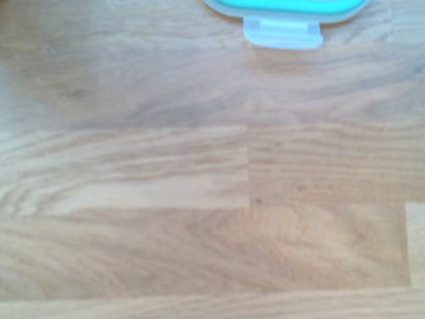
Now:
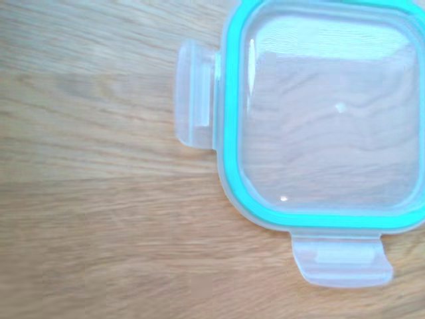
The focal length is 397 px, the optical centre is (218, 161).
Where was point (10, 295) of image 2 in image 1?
[34, 52]
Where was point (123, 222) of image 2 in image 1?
[114, 6]
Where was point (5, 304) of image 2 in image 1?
[30, 57]
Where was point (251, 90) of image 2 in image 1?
out of view
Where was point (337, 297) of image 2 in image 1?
[282, 74]
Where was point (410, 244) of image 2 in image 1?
[349, 36]
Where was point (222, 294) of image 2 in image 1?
[188, 64]
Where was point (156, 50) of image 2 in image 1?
out of view
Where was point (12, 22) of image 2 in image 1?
out of view
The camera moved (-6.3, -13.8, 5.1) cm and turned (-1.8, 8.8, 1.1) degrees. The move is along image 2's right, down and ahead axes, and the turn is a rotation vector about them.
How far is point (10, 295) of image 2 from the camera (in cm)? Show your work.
Same point in image 1: (34, 52)
Lens distortion: small
Corrected for the turn = (34, 52) rotated by (1.8, -8.8, -1.1) degrees = (-51, 32)
Shift in y = 32 - 295 = -263 px
Pixels from centre = 32 - 161 = -129 px
Depth = (focal length * move down - pixels from centre * move ahead) / shift = (397 * (-13.8) - (-129) * 5.1) / (-263) = (-5478.6 - (-657.9)) / (-263) = -4820.7 / (-263) = 18.3 cm
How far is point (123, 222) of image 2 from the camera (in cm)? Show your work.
Same point in image 1: (114, 6)
Lens distortion: small
Corrected for the turn = (114, 6) rotated by (1.8, -8.8, -1.1) degrees = (40, -15)
Shift in y = -15 - 222 = -237 px
Pixels from centre = -15 - 161 = -176 px
Depth = (focal length * move down - pixels from centre * move ahead) / shift = (397 * (-13.8) - (-176) * 5.1) / (-237) = (-5478.6 - (-897.6)) / (-237) = -4581 / (-237) = 19.3 cm
